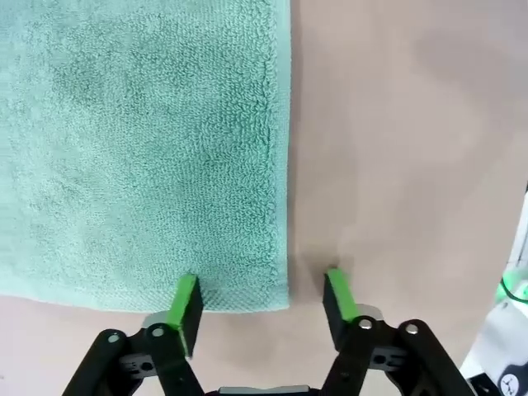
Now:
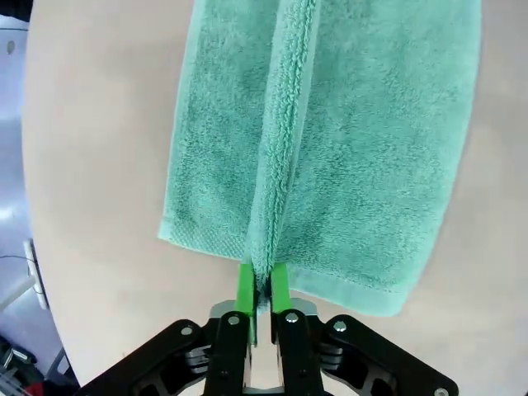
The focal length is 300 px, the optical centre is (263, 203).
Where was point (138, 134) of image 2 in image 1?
out of view
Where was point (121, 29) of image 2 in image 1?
out of view
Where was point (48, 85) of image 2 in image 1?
out of view
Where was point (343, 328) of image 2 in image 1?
on the gripper
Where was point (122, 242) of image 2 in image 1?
out of view
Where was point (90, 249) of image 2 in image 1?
out of view
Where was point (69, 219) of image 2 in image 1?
out of view
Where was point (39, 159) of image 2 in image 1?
out of view
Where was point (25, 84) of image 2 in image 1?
out of view
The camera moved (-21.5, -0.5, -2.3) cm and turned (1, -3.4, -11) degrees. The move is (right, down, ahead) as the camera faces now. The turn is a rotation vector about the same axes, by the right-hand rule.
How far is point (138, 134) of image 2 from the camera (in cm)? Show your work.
In image 1: out of view, so can't triangulate
Depth by eye ≈ 18.0 cm
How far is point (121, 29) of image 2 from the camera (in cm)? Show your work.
In image 1: out of view, so can't triangulate
Depth by eye ≈ 15.8 cm
